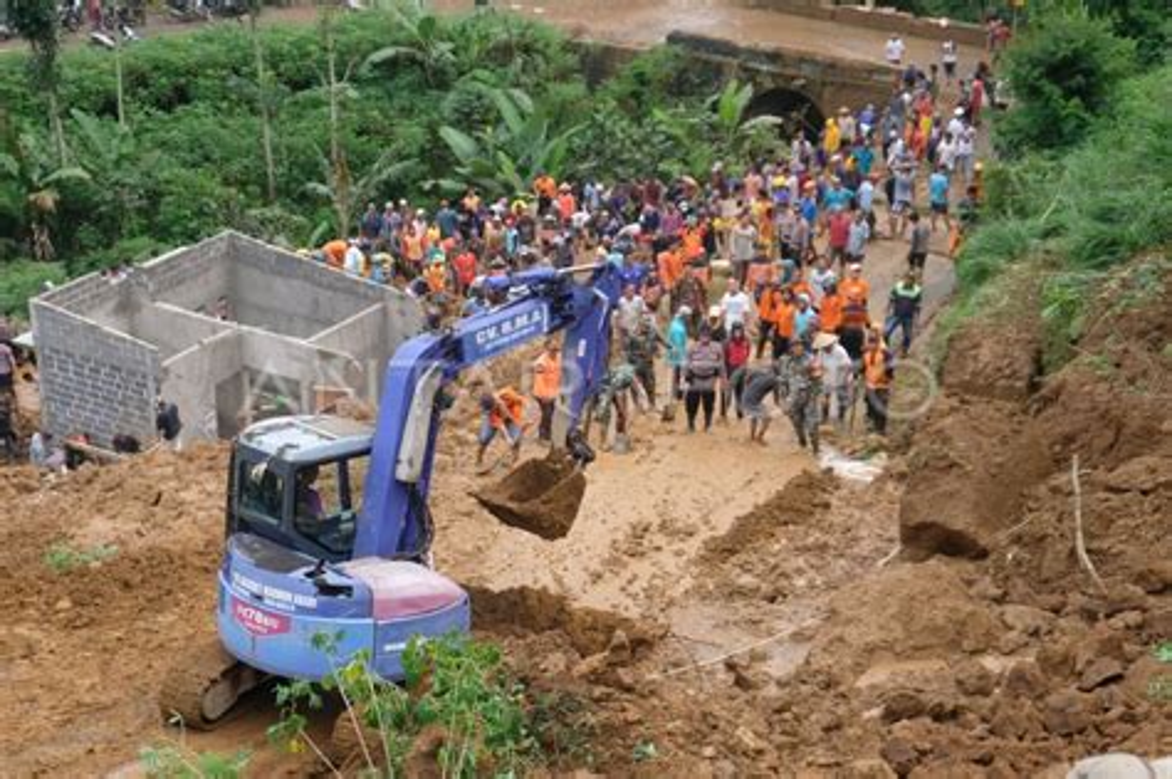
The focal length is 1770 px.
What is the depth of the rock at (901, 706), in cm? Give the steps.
Edge pixels: (882, 713), (927, 704)
Real size: about 28.6 cm
Apparent size = sqrt((927 - 882)^2 + (713 - 704)^2) = 46 px
Depth = focal length * real size / apparent size = 1770 * 28.6 / 46 = 1100.5 cm
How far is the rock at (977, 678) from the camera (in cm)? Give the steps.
Edge pixels: (954, 675), (1001, 675)
Real size: about 29.7 cm
Apparent size = 1001 - 954 = 47 px
Depth = focal length * real size / apparent size = 1770 * 29.7 / 47 = 1118.5 cm
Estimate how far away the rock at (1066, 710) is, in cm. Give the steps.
Edge pixels: (1042, 713), (1089, 713)
Real size: about 27.5 cm
Apparent size = 1089 - 1042 = 47 px
Depth = focal length * real size / apparent size = 1770 * 27.5 / 47 = 1035.6 cm
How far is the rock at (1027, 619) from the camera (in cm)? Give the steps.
Edge pixels: (1000, 611), (1050, 625)
Real size: about 35.4 cm
Apparent size = sqrt((1050 - 1000)^2 + (625 - 611)^2) = 52 px
Depth = focal length * real size / apparent size = 1770 * 35.4 / 52 = 1205.0 cm
